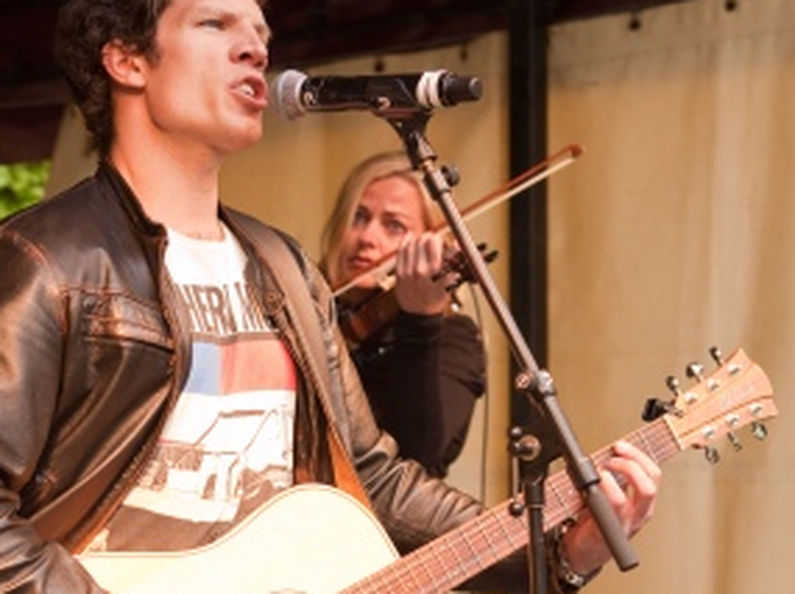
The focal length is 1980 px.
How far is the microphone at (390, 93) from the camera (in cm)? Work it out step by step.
Opposite edges: (271, 93), (482, 93)
Actual size across the line of sight ≈ 27.5 cm
Apparent size = 482 - 271 = 211 px
Distance = focal length × actual size / apparent size = 1980 × 27.5 / 211 = 258.1 cm
